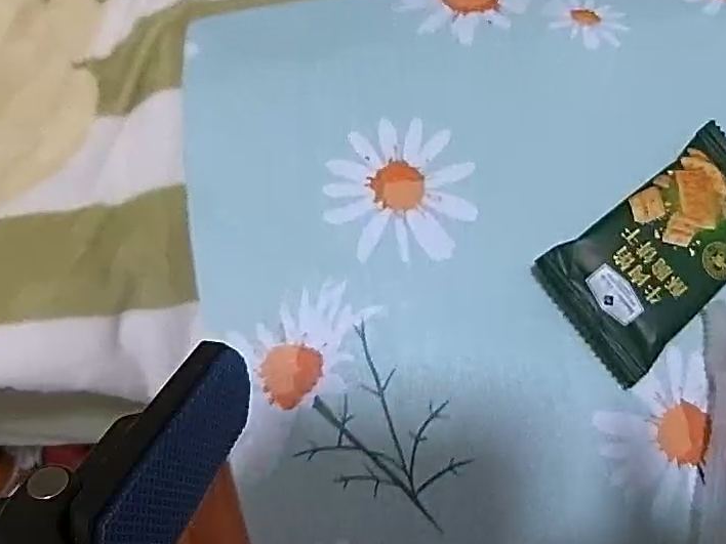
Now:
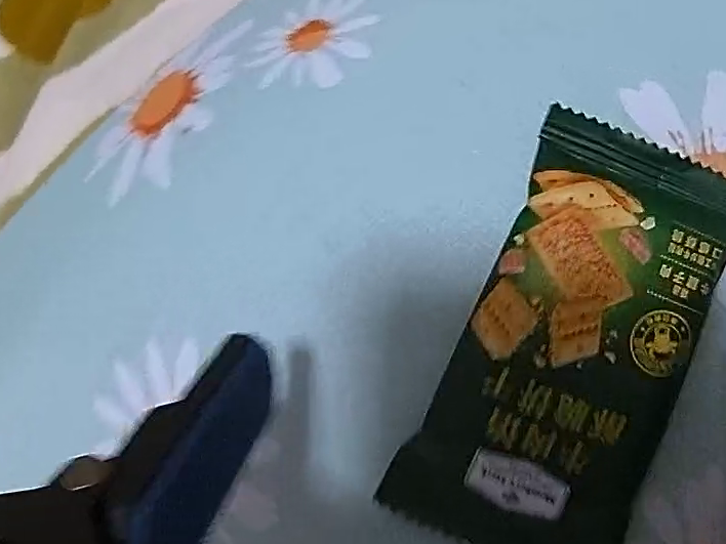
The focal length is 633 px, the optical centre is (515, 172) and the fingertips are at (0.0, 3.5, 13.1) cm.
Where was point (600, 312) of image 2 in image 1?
[695, 227]
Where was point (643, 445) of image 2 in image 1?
[686, 311]
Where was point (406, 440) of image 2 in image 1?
[570, 239]
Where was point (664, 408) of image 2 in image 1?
[705, 297]
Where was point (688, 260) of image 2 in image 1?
out of view
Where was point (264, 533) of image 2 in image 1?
[436, 261]
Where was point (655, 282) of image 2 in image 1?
out of view
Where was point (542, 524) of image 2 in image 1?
[617, 326]
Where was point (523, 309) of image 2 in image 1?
[659, 205]
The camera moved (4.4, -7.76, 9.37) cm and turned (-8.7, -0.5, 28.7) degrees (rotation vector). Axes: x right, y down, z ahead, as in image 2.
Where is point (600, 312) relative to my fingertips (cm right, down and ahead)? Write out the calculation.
Match in image 1: (695, 227)
Lens distortion: small
Without the rotation = (695, 227) rotated by (8.7, 0.5, -28.7) degrees = (683, 39)
Shift in y = 39 - 312 = -273 px
Pixels from centre = 39 - 172 = -133 px
Depth = (focal length × move down - pixels from centre × move ahead) / shift = (633 × (-7.76) - (-133) × 9.37) / (-273) = (-4912.08 - (-1246.21)) / (-273) = -3665.87 / (-273) = 13.4 cm
Right of the camera = (x - centre x) × depth / focal length = (600 - 515) × 13.4 / 633 = 1.8 cm
Down from the camera = (y - centre y) × depth / focal length = (312 - 172) × 13.4 / 633 = 3.0 cm
Offset = (right, down, depth) - fingertips = (1.8, 3.0, 13.4) - (0.0, 3.5, 13.1) = (1.8, -0.5, 0.3) cm
Between the fingers? yes
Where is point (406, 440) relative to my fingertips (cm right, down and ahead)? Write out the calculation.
Match in image 1: (570, 239)
Lens distortion: noticeable, but triangulation still works here
Without the rotation = (570, 239) rotated by (8.7, 0.5, -28.7) degrees = (577, 111)
Shift in y = 111 - 440 = -329 px
Pixels from centre = 111 - 172 = -61 px
Depth = (focal length × move down - pixels from centre × move ahead) / shift = (633 × (-7.76) - (-61) × 9.37) / (-329) = (-4912.08 - (-571.57)) / (-329) = -4340.51 / (-329) = 13.2 cm
Right of the camera ≈ -2.5 cm
Down from the camera ≈ 6.0 cm
Offset = (right, down, depth) - fingertips = (-2.5, 6.0, 13.2) - (0.0, 3.5, 13.1) = (-2.5, 2.5, 0.1) cm
Between the fingers? no
